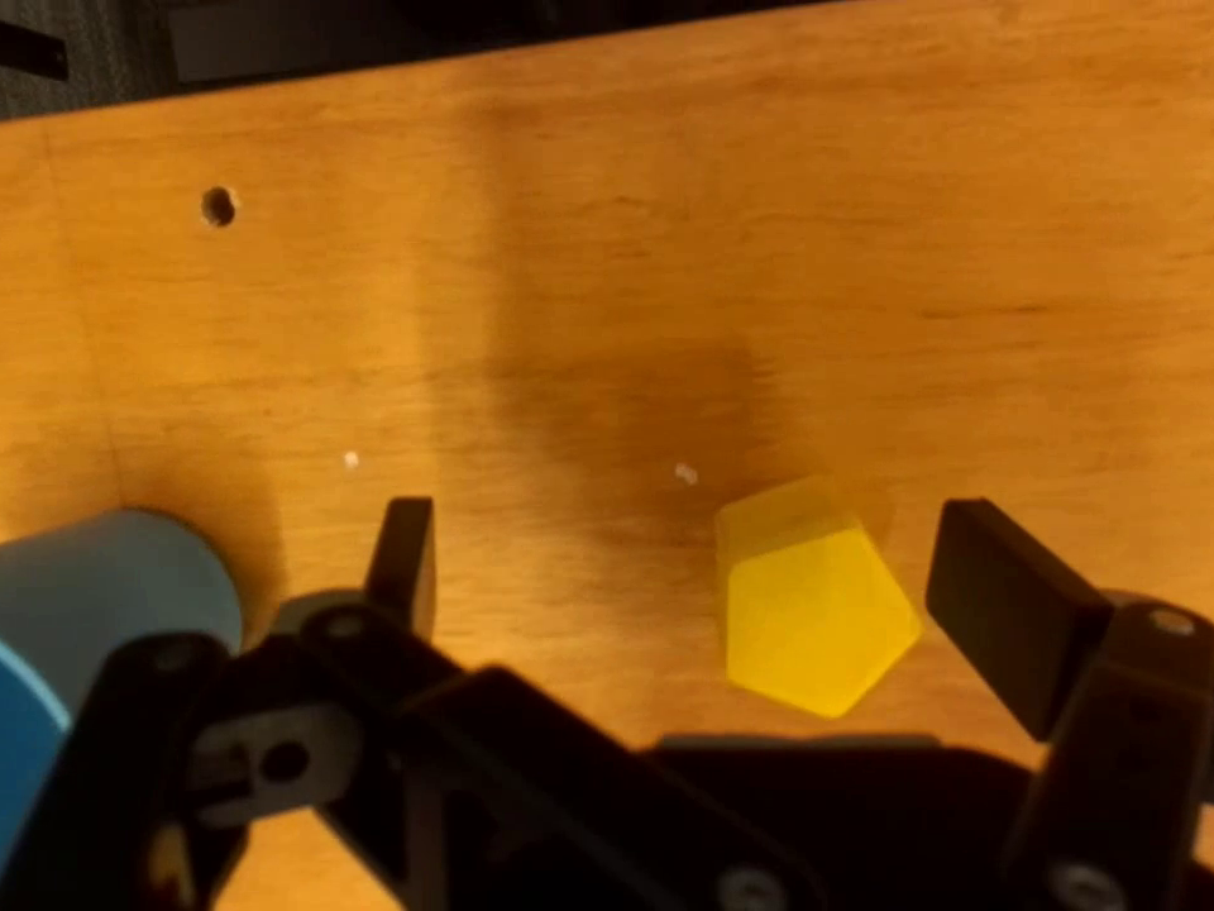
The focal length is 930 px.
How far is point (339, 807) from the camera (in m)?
0.11
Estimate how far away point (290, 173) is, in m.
0.21
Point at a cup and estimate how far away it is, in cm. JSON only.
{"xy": [73, 592], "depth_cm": 18.6}
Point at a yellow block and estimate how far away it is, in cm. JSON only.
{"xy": [820, 613], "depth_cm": 16.6}
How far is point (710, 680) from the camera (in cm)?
22.3
